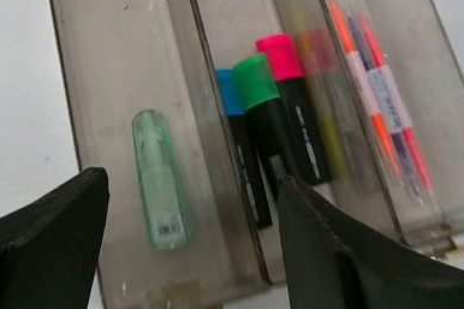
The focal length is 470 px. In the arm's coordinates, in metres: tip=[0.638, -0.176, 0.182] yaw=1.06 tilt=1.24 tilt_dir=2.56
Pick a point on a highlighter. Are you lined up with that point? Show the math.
Highlighter: at (277, 47)
Going straight down, the gripper lands at: (153, 237)
Offset right in the picture ≈ 0.077 m
Offset up in the picture ≈ 0.127 m
Picture right, in the arm's axes = (cos(yaw), sin(yaw)) = (cos(1.06), sin(1.06)) = (0.489, 0.872)
Picture up, in the arm's axes = (-sin(yaw), cos(yaw)) = (-0.872, 0.489)
Move = offset right * picture right + offset up * picture up = 0.077 * (0.489, 0.872) + 0.127 * (-0.872, 0.489) = (-0.073, 0.129) m
New position = tip + move = (0.638, -0.176) + (-0.073, 0.129) = (0.565, -0.047) m
Length of the move = sqrt((-0.073)^2 + 0.129^2) = 0.148 m
Lined up (within 0.02 m)? 0.148 >= 0.02, so no
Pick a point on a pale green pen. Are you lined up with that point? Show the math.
Pale green pen: at (170, 229)
Going straight down, the gripper lands at: (153, 237)
Offset right in the picture ≈ 0.010 m
Offset up in the picture ≈ 0.005 m
Picture right, in the arm's axes = (cos(yaw), sin(yaw)) = (cos(1.06), sin(1.06)) = (0.489, 0.872)
Picture up, in the arm's axes = (-sin(yaw), cos(yaw)) = (-0.872, 0.489)
Move = offset right * picture right + offset up * picture up = 0.010 * (0.489, 0.872) + 0.005 * (-0.872, 0.489) = (0.001, 0.011) m
New position = tip + move = (0.638, -0.176) + (0.001, 0.011) = (0.639, -0.165) m
Length of the move = sqrt(0.001^2 + 0.011^2) = 0.011 m
Lined up (within 0.02 m)? 0.011 < 0.02, so yes
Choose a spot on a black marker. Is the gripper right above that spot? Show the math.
Black marker: at (266, 119)
Going straight down, the gripper lands at: (153, 237)
Offset right in the picture ≈ 0.068 m
Offset up in the picture ≈ 0.075 m
Picture right, in the arm's axes = (cos(yaw), sin(yaw)) = (cos(1.06), sin(1.06)) = (0.489, 0.872)
Picture up, in the arm's axes = (-sin(yaw), cos(yaw)) = (-0.872, 0.489)
Move = offset right * picture right + offset up * picture up = 0.068 * (0.489, 0.872) + 0.075 * (-0.872, 0.489) = (-0.032, 0.096) m
New position = tip + move = (0.638, -0.176) + (-0.032, 0.096) = (0.606, -0.080) m
Length of the move = sqrt((-0.032)^2 + 0.096^2) = 0.101 m
Lined up (within 0.02 m)? 0.101 >= 0.02, so no
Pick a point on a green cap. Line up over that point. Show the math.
Green cap: at (253, 75)
Going straight down, the gripper lands at: (153, 237)
Offset right in the picture ≈ 0.059 m
Offset up in the picture ≈ 0.103 m
Picture right, in the arm's axes = (cos(yaw), sin(yaw)) = (cos(1.06), sin(1.06)) = (0.489, 0.872)
Picture up, in the arm's axes = (-sin(yaw), cos(yaw)) = (-0.872, 0.489)
Move = offset right * picture right + offset up * picture up = 0.059 * (0.489, 0.872) + 0.103 * (-0.872, 0.489) = (-0.061, 0.102) m
New position = tip + move = (0.638, -0.176) + (-0.061, 0.102) = (0.577, -0.074) m
Length of the move = sqrt((-0.061)^2 + 0.102^2) = 0.119 m
Lined up before moving (within 0.02 m)? 0.119 >= 0.02, so no
